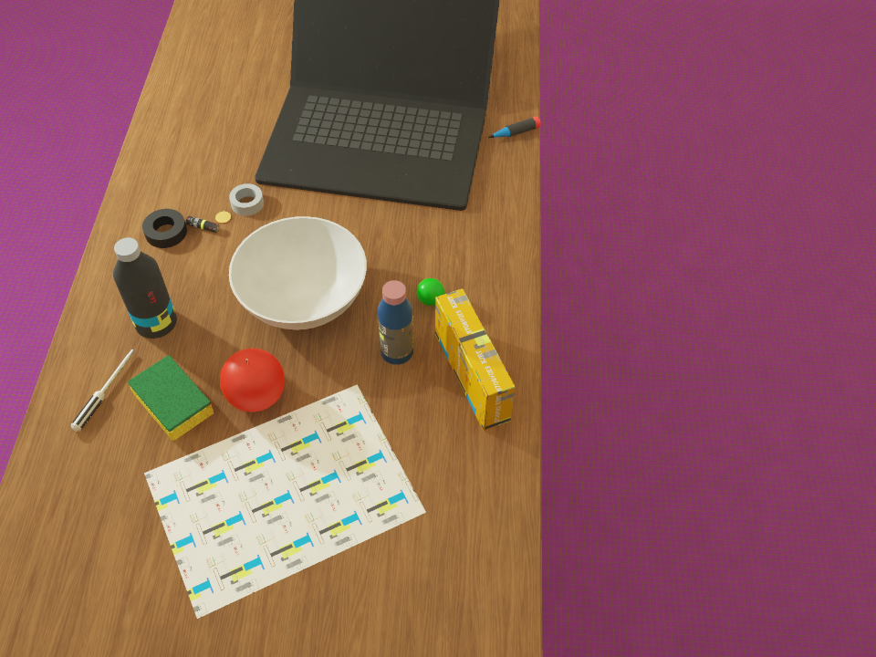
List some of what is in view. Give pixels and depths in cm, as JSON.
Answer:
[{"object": "bowl", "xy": [297, 272], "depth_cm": 140.0}]

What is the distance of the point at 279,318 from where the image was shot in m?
1.347

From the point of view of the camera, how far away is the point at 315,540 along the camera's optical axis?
1.162 metres

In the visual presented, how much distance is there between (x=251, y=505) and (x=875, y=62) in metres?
2.454

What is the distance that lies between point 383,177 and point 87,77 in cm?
163.5

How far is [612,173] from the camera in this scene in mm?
2544

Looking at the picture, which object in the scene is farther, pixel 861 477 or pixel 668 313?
pixel 668 313

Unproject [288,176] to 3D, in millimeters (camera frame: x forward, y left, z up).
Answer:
(1505, 236, 240)

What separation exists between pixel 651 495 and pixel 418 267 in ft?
2.867

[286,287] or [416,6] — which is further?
[416,6]

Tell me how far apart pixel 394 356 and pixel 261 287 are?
9.10 inches

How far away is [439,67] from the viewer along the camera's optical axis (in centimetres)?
158.6

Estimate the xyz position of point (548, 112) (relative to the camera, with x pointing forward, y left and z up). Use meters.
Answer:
(2.682, -0.313, 0.608)

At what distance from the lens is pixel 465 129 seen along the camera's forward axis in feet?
5.153

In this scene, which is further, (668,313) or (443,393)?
(668,313)

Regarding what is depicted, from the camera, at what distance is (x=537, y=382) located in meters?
1.298

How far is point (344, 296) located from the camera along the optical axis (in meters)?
1.363

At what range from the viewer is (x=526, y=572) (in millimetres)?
1141
